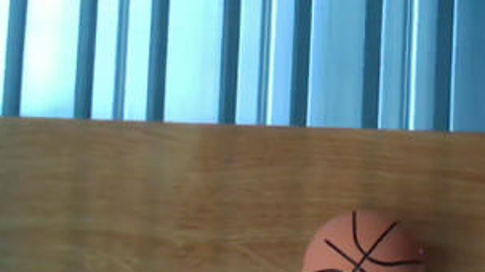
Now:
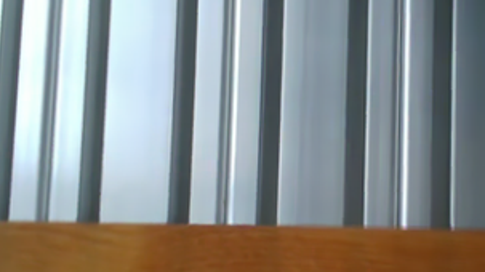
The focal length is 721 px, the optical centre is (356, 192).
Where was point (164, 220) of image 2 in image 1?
[215, 121]
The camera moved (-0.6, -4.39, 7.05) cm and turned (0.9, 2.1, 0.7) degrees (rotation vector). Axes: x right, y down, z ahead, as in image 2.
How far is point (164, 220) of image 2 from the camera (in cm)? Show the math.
Same point in image 1: (215, 121)
Lens distortion: small
Without the rotation = (215, 121) rotated by (-0.9, -2.1, -0.7) degrees = (187, 134)
Shift in y = 134 - 220 = -86 px
Pixels from centre = 134 - 192 = -58 px
Depth = (focal length * move down - pixels from centre * move ahead) / shift = (721 * (-4.39) - (-58) * 7.05) / (-86) = (-3165.19 - (-408.9)) / (-86) = -2756.29 / (-86) = 32.0 cm
